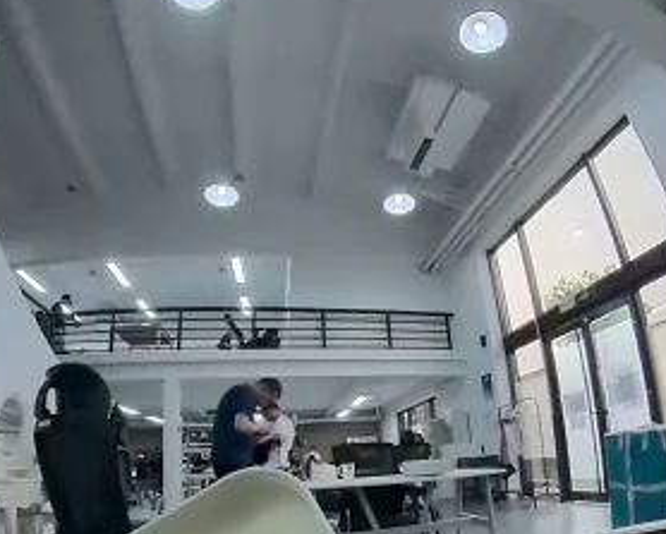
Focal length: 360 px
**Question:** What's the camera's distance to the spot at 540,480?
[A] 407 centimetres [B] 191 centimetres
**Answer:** [A] 407 centimetres

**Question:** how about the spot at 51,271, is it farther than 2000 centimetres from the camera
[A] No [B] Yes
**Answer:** [A] No

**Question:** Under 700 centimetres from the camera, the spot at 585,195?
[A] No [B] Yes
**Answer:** [B] Yes

